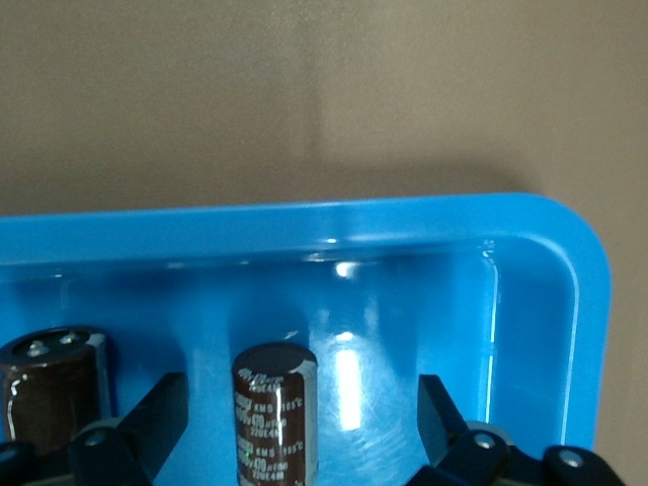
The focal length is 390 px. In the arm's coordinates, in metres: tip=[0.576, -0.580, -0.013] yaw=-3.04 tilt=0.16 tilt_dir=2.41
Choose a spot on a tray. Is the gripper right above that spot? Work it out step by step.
Tray: pixel (478, 291)
Going straight down, the gripper lands at: (302, 395)
Offset right in the image ≈ 0.071 m
Offset up in the image ≈ 0.044 m
Image right, in the arm's axes = (cos(yaw), sin(yaw)) = (cos(-3.04), sin(-3.04)) = (-0.995, -0.101)
Image up, in the arm's axes = (-sin(yaw), cos(yaw)) = (0.101, -0.995)
Move = offset right × image right + offset up × image up = 0.071 × (-0.995, -0.101) + 0.044 × (0.101, -0.995) = (-0.066, -0.051) m
Target = tip + move = (0.576, -0.580) + (-0.066, -0.051) = (0.510, -0.631) m
Length of the move = √((-0.066)² + (-0.051)²) = 0.083 m
Lined up (within 0.02 m)? 0.083 ≥ 0.02, so no
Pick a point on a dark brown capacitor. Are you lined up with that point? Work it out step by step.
Dark brown capacitor: pixel (53, 369)
Going straight down, the gripper lands at: (302, 395)
Offset right in the image ≈ -0.077 m
Offset up in the image ≈ 0.035 m
Image right, in the arm's axes = (cos(yaw), sin(yaw)) = (cos(-3.04), sin(-3.04)) = (-0.995, -0.101)
Image up, in the arm's axes = (-sin(yaw), cos(yaw)) = (0.101, -0.995)
Move = offset right × image right + offset up × image up = -0.077 × (-0.995, -0.101) + 0.035 × (0.101, -0.995) = (0.080, -0.027) m
Target = tip + move = (0.576, -0.580) + (0.080, -0.027) = (0.656, -0.607) m
Length of the move = √(0.080² + (-0.027)²) = 0.084 m
Lined up (within 0.02 m)? 0.084 ≥ 0.02, so no
